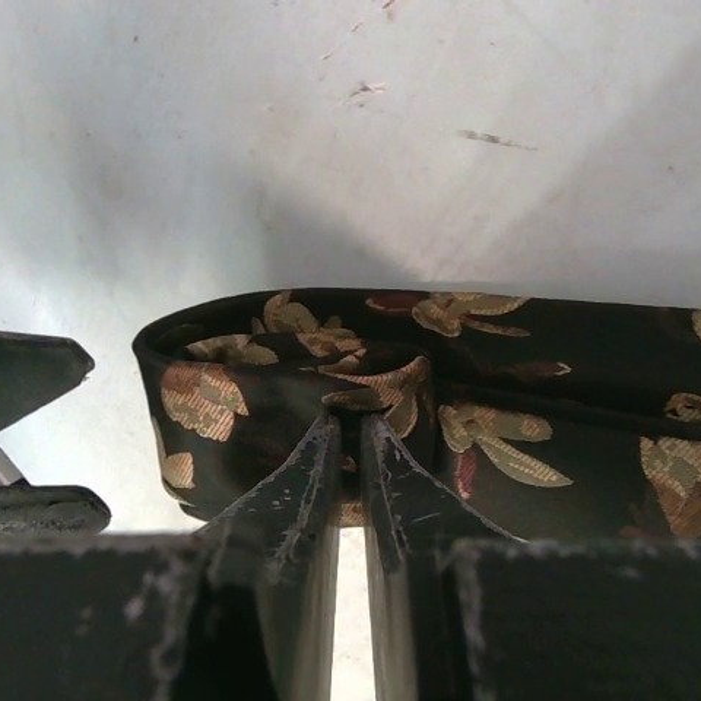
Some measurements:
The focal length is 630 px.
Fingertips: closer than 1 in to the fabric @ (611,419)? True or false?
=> False
